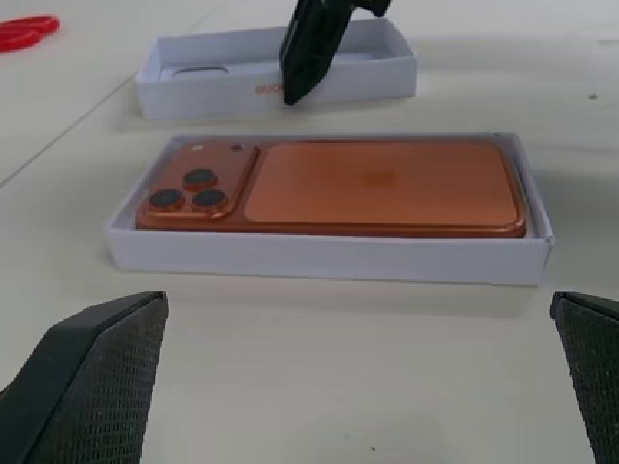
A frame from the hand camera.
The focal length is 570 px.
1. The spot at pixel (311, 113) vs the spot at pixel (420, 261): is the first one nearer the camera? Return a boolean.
false
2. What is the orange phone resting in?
The orange phone is in a shallow white box.
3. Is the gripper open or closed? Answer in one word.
Open
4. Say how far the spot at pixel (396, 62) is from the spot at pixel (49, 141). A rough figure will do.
9 inches
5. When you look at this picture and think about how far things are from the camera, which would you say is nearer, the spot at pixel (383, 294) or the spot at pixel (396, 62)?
the spot at pixel (383, 294)
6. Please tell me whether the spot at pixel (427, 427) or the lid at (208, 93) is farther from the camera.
the lid at (208, 93)
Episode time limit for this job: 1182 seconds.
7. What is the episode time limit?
1182 seconds
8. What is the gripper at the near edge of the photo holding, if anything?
Nothing
